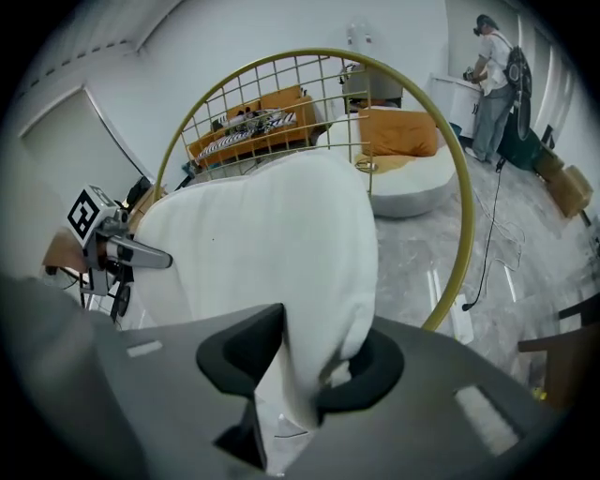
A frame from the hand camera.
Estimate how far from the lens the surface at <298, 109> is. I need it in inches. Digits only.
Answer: 42.7
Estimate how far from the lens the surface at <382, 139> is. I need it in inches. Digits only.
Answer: 29.2
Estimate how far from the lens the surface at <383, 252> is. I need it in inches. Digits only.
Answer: 26.1
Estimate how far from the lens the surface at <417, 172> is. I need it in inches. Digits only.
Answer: 23.5
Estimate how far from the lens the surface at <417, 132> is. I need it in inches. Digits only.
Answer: 24.0
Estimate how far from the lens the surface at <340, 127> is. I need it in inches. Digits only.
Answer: 32.7
